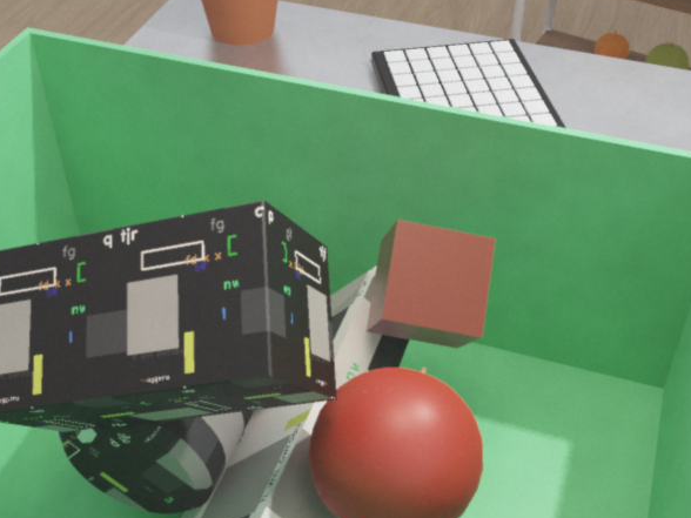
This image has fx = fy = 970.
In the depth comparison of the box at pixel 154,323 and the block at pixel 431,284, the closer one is the box.
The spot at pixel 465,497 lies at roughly 40.1 centimetres from the camera.
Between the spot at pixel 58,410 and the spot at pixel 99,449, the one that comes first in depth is the spot at pixel 58,410.
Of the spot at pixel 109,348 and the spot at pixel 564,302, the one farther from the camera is the spot at pixel 564,302.
